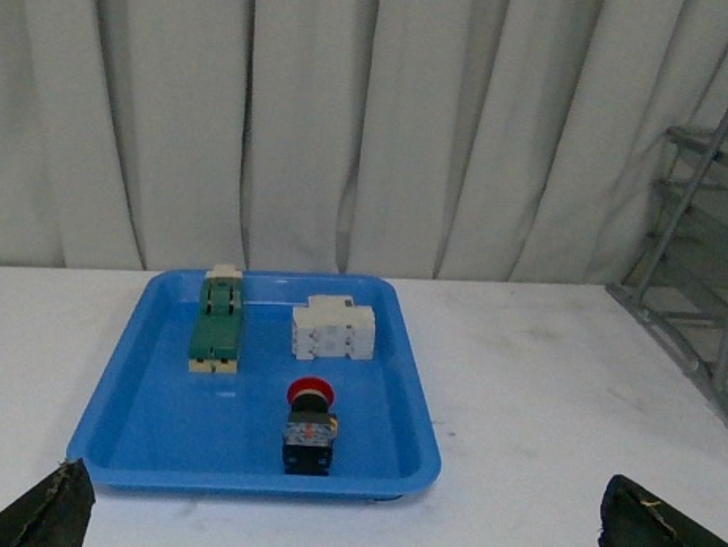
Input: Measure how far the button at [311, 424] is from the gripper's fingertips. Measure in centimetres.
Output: approx. 36.5 cm
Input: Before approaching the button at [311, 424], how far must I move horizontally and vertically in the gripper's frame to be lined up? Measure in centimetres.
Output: 1.6 cm right and 21.9 cm down
